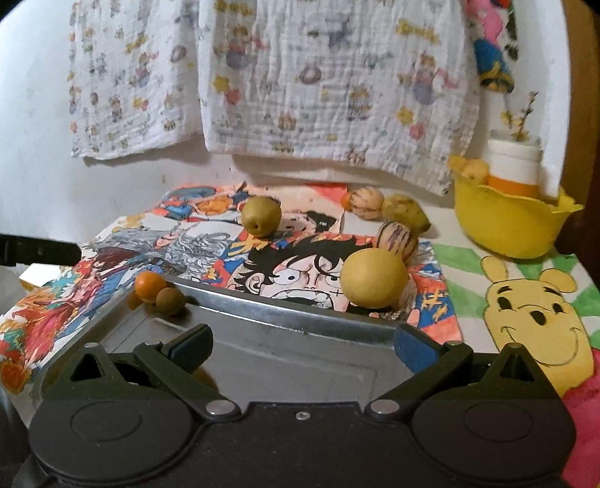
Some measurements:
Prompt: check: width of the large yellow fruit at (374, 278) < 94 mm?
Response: yes

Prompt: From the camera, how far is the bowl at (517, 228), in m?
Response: approx. 0.269 m

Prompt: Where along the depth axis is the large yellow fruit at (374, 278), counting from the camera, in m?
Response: approx. 0.235 m

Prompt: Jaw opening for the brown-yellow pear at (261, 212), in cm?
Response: approx. 5.3 cm

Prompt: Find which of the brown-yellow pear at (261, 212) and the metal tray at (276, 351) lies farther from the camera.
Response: the brown-yellow pear

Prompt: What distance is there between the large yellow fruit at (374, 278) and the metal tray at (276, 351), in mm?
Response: approx. 102 mm

